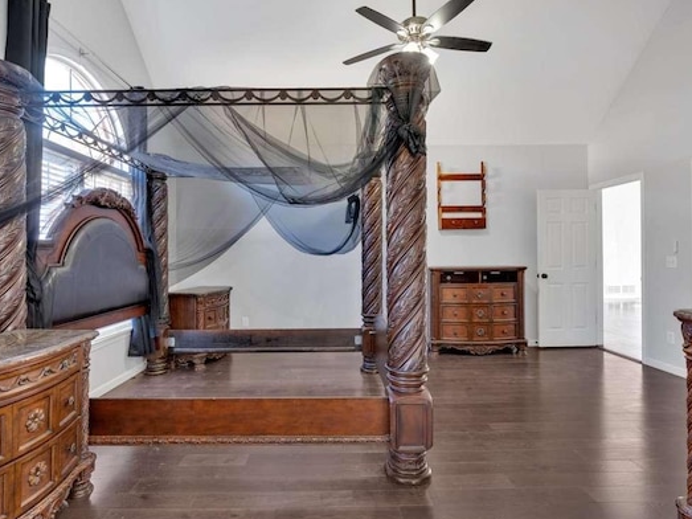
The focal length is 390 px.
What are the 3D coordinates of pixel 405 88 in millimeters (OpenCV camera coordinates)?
(310, -903, 2048)

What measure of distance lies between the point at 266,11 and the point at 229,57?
638 mm

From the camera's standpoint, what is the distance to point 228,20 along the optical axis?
12.6ft

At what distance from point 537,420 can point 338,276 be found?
2845 mm

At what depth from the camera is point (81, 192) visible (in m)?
2.44

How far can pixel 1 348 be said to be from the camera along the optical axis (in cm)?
152

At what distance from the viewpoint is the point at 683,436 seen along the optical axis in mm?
2611

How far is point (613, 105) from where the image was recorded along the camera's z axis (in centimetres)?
477

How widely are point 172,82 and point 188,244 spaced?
206 centimetres

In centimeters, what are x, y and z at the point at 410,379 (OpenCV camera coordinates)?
(34, 64, 209)

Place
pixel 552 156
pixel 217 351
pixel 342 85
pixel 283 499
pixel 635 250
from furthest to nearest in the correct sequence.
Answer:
pixel 635 250 → pixel 552 156 → pixel 342 85 → pixel 217 351 → pixel 283 499

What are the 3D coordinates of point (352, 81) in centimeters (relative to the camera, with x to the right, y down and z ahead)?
(7, -203, 441)

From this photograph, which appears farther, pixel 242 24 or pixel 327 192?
pixel 242 24

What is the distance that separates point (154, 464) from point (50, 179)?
195 centimetres

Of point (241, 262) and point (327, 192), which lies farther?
point (241, 262)

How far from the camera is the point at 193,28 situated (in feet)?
12.7

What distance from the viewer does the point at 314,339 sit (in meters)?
3.60

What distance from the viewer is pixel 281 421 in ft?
6.84

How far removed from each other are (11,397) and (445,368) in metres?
3.63

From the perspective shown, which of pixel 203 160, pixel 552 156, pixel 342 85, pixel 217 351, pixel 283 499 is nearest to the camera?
pixel 283 499

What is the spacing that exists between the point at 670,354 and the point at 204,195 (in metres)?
4.74

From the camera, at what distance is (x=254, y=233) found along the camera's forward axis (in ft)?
16.3
